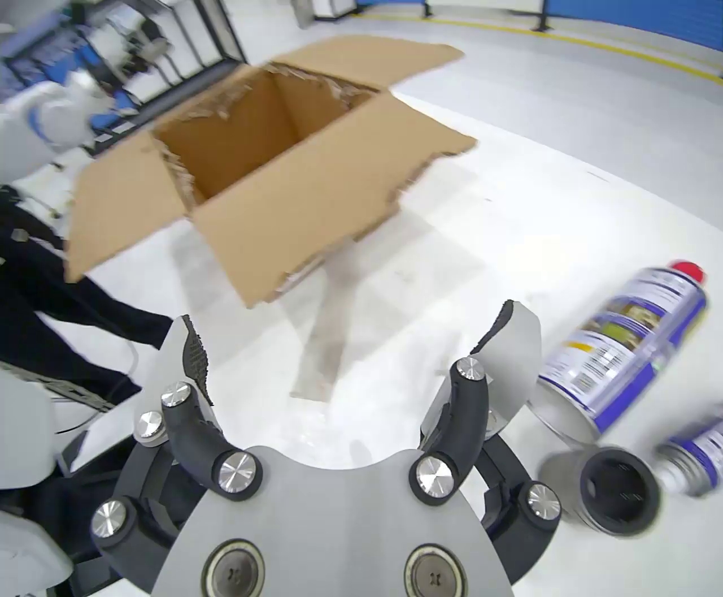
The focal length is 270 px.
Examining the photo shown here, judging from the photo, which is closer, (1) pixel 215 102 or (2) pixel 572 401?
(2) pixel 572 401

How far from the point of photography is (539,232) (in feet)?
1.068

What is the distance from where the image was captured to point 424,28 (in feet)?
8.196

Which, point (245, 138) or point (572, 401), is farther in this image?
point (245, 138)

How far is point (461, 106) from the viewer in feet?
5.435

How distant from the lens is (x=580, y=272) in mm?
289

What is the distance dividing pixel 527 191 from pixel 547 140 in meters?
1.443

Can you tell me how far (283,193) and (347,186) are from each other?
0.058 m

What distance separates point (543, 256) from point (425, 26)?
3537 millimetres

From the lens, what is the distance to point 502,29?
6.893 feet

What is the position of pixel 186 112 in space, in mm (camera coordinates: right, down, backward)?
(-240, -297, -424)

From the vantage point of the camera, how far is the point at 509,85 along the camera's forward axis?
1.650 metres

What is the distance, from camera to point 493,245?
0.336 meters

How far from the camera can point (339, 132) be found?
26.0cm

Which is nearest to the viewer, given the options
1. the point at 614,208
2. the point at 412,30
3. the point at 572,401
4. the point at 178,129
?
the point at 572,401

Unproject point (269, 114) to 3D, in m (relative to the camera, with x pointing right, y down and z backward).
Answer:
(-0.123, -0.331, -0.482)

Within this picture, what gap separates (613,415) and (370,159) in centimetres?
27.3

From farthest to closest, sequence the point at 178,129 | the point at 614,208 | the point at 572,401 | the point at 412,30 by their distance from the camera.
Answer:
the point at 412,30, the point at 178,129, the point at 614,208, the point at 572,401

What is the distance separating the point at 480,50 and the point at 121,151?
2.797 m

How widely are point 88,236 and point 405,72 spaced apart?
0.381 meters

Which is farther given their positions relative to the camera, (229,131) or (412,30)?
(412,30)

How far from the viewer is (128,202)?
297 mm

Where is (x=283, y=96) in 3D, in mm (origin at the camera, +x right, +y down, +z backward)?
(-97, -356, -469)
